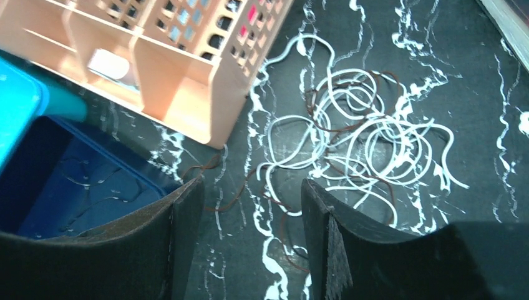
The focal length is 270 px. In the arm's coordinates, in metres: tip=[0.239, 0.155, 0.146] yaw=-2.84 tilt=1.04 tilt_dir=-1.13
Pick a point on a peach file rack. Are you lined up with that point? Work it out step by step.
Peach file rack: at (193, 42)
Where the gripper would land if it went straight down: (284, 188)
Gap right in the picture ≈ -0.099 m
Gap up in the picture ≈ 0.165 m
Picture right, in the arm's axes = (cos(yaw), sin(yaw)) = (cos(-2.84), sin(-2.84)) = (-0.955, -0.297)
Picture up, in the arm's axes = (-sin(yaw), cos(yaw)) = (0.297, -0.955)
Move = gap right × picture right + gap up × picture up = -0.099 × (-0.955, -0.297) + 0.165 × (0.297, -0.955) = (0.144, -0.128) m
Goal = tip + move = (0.239, 0.155) + (0.144, -0.128) = (0.383, 0.027) m
Distance to move = √(0.144² + (-0.128)²) = 0.193 m
Lined up (within 0.02 m)? 0.193 ≥ 0.02, so no
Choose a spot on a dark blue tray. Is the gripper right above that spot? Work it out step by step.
Dark blue tray: at (78, 181)
Where the gripper would land if it went straight down: (284, 188)
Gap right in the picture ≈ -0.250 m
Gap up in the picture ≈ 0.011 m
Picture right, in the arm's axes = (cos(yaw), sin(yaw)) = (cos(-2.84), sin(-2.84)) = (-0.955, -0.297)
Picture up, in the arm's axes = (-sin(yaw), cos(yaw)) = (0.297, -0.955)
Move = gap right × picture right + gap up × picture up = -0.250 × (-0.955, -0.297) + 0.011 × (0.297, -0.955) = (0.242, 0.064) m
Goal = tip + move = (0.239, 0.155) + (0.242, 0.064) = (0.481, 0.219) m
Distance to move = √(0.242² + 0.064²) = 0.250 m
Lined up (within 0.02 m)? 0.250 ≥ 0.02, so no
